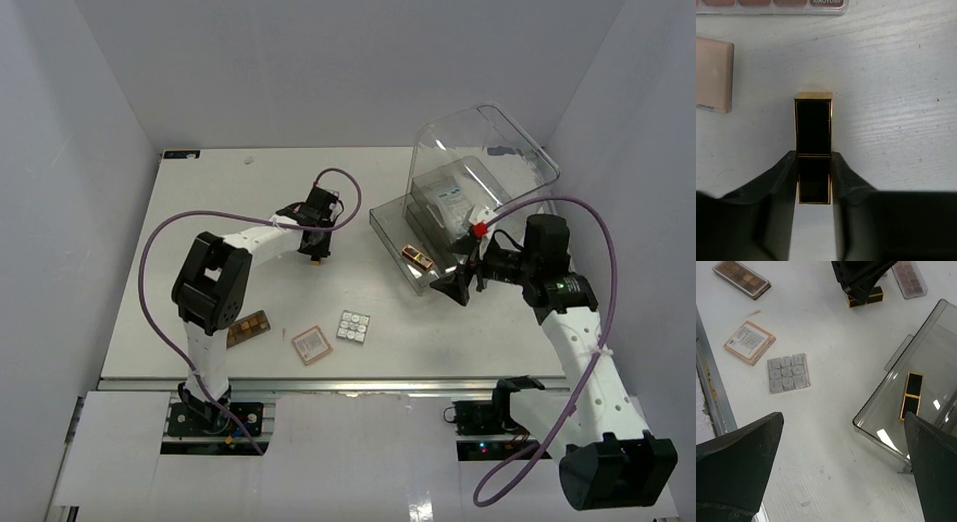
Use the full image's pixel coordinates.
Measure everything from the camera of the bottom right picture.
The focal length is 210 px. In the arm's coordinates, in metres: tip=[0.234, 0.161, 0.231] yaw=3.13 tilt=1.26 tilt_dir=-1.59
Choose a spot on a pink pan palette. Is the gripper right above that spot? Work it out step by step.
Pink pan palette: at (909, 277)
Going straight down, the gripper lands at: (844, 452)
Error right in the picture ≈ 0.135 m
Error up in the picture ≈ 0.372 m
Picture right, in the arm's axes = (cos(yaw), sin(yaw)) = (cos(3.13), sin(3.13)) = (-1.000, 0.012)
Picture up, in the arm's axes = (-sin(yaw), cos(yaw)) = (-0.012, -1.000)
Move = error right · picture right + error up · picture up = 0.135 · (-1.000, 0.012) + 0.372 · (-0.012, -1.000) = (-0.139, -0.370) m
Goal = tip + move = (0.234, 0.161) + (-0.139, -0.370) = (0.095, -0.209) m
Length of the move = √((-0.139)² + (-0.370)²) = 0.395 m
Lined up (within 0.02 m)? 0.395 ≥ 0.02, so no
